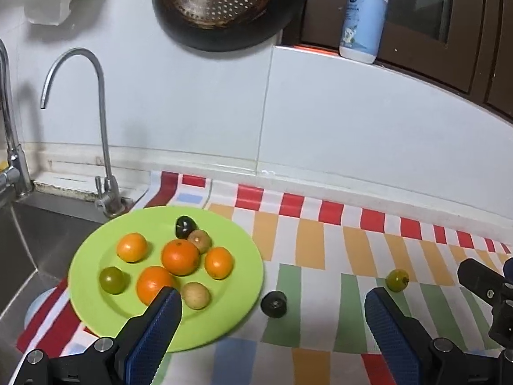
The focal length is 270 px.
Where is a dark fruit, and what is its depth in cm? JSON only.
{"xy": [274, 303], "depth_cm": 25.0}
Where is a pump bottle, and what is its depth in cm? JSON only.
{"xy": [364, 17], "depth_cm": 29.3}
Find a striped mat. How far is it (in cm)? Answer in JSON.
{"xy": [311, 363], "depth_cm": 21.8}
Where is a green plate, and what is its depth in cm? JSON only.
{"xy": [241, 293], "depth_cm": 26.0}
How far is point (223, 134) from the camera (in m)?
0.409
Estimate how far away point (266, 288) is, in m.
0.291
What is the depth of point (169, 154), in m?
0.433
